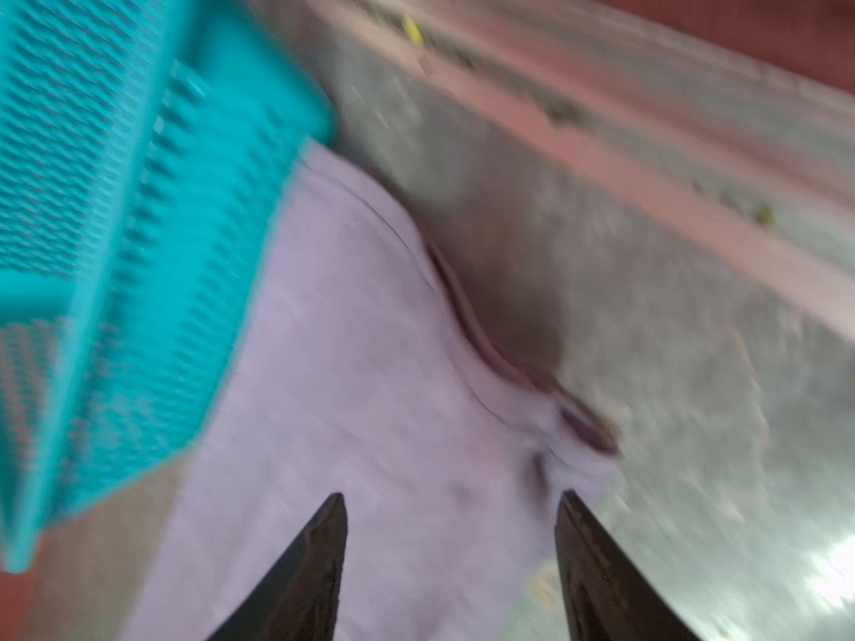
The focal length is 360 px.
The teal perforated basket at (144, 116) right of the gripper?
Answer: Nope
find the forward offset of the cloth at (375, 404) from the fingertips along the tool axis
[inches]
Answer: About 3.9 in, forward only.
Test item: indicate whether the cloth is located left or right of the gripper.
Answer: Left, judging by the image.
how far ahead of the gripper tips is the teal perforated basket along its axis
[inches]
Answer: Approx. 3.1 in.
in the cam frame, jaws up or down toward the teal perforated basket
Answer: Nudge it up.
